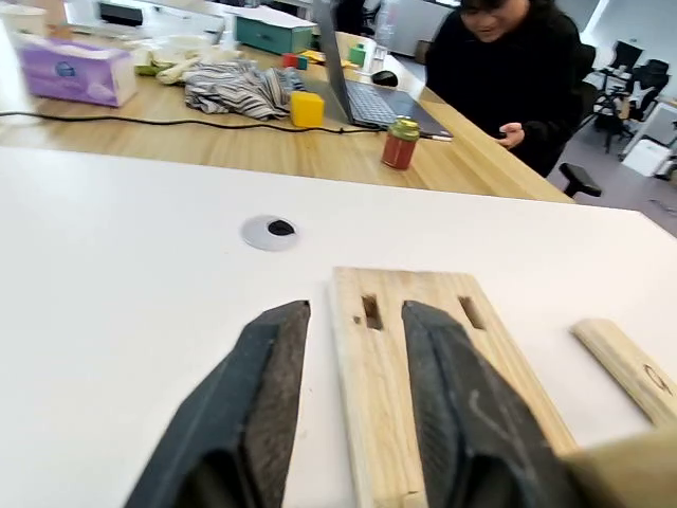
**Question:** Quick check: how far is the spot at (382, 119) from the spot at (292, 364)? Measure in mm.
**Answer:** Somewhere around 746 mm.

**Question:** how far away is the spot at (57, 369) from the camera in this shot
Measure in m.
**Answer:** The camera is 0.195 m from the spot at (57, 369).

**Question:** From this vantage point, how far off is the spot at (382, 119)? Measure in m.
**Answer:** About 0.717 m.

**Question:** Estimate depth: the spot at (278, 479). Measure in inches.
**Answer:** Approximately 2.7 in.

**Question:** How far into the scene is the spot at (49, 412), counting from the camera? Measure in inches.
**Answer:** Estimated at 7.0 in.

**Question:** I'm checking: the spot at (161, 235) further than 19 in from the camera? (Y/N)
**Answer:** N

